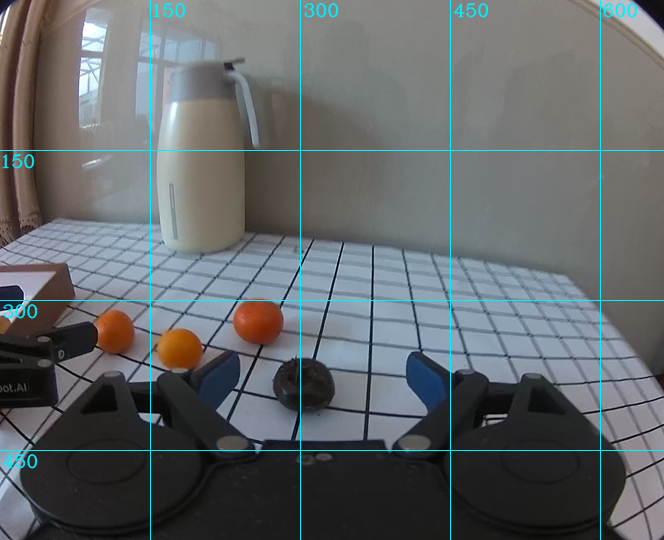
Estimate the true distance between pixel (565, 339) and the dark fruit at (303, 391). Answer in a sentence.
My estimate is 32.3 cm.

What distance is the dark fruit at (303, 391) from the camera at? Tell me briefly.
20.0 cm, roughly.

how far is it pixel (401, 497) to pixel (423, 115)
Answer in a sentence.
They're about 48.4 cm apart.

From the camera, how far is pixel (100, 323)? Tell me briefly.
Depth: 22.0 cm.

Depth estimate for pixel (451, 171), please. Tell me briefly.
43.7 cm or so.

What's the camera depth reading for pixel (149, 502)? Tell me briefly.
Roughly 3.6 cm from the viewpoint.

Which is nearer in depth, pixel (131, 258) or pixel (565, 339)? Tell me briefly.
Should be pixel (565, 339).

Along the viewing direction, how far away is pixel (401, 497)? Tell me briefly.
Around 4.3 cm.

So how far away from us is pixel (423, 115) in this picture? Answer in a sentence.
The depth is 40.6 cm.

